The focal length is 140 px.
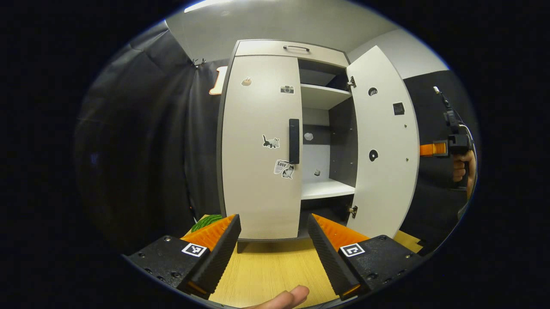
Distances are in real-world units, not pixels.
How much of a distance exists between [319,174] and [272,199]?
372 millimetres

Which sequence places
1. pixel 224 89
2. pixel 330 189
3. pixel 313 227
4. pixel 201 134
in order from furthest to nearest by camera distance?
pixel 201 134 → pixel 330 189 → pixel 224 89 → pixel 313 227

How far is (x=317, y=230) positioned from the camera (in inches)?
4.30

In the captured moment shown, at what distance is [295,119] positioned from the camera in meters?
0.359

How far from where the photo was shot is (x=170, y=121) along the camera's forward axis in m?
0.594

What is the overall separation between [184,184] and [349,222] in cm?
93.8

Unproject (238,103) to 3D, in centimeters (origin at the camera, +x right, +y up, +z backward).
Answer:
(-10.9, 18.3, -37.8)

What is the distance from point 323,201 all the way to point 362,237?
66.8 centimetres

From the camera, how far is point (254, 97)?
1.254 ft

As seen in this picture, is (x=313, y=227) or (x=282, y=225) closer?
(x=313, y=227)

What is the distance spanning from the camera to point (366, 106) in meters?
0.360

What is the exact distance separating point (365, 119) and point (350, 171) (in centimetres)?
24.1

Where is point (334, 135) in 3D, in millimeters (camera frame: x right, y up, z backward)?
(295, 117, -628)

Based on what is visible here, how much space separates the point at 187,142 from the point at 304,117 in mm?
715

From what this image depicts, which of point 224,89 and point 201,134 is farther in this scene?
point 201,134

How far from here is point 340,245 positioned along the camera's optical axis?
0.246ft

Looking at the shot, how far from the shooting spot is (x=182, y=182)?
0.707 m

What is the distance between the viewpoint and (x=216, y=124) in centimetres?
76.6

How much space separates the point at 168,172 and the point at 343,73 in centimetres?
104.3

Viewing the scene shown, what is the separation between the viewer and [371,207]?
0.340 m

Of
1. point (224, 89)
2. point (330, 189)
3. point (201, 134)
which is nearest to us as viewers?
point (224, 89)

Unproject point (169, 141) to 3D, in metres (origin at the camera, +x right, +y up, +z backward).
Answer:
(-0.587, 0.094, -0.598)

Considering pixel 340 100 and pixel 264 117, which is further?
pixel 340 100
